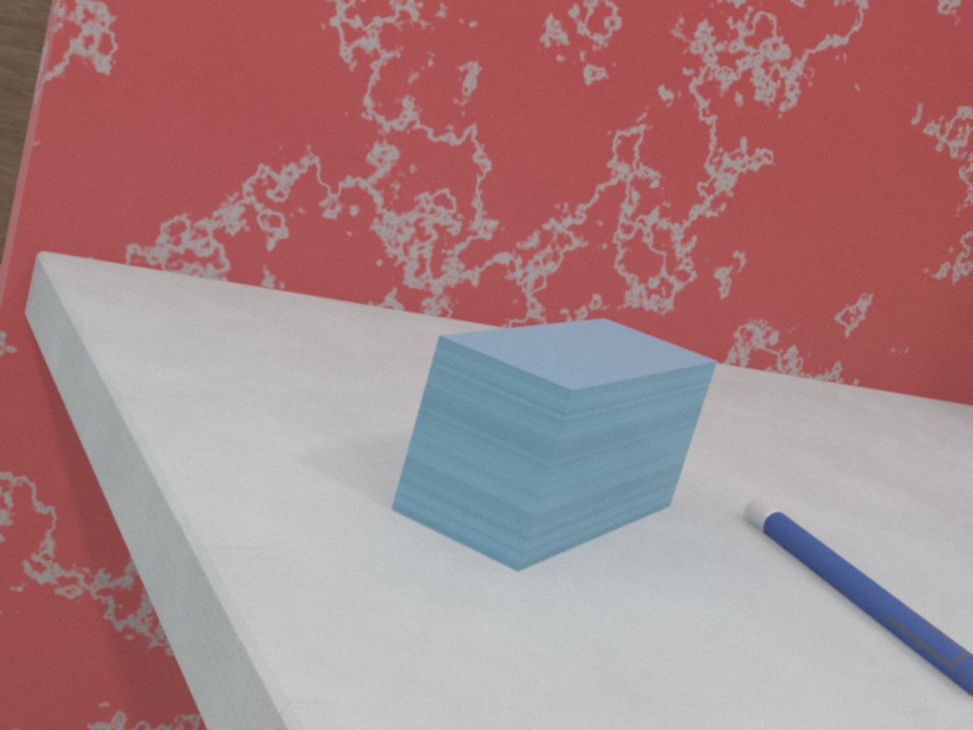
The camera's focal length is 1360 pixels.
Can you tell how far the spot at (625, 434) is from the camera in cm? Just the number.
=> 40.4
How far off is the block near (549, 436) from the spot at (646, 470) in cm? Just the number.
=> 7.9
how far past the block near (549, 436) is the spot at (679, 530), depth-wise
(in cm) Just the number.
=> 8.1
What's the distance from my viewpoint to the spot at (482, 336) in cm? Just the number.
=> 39.1
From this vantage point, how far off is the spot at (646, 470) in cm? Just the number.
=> 43.2
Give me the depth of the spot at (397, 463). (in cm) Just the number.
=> 43.1
